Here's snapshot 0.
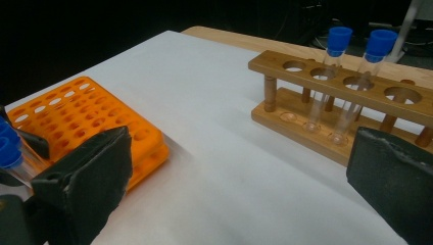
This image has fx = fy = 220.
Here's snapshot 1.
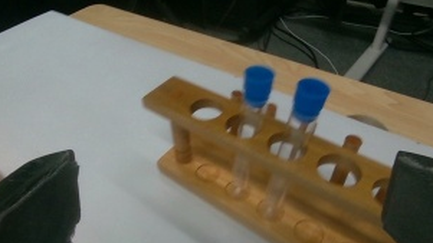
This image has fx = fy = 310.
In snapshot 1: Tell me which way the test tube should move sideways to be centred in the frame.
Left.
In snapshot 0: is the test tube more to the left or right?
Right.
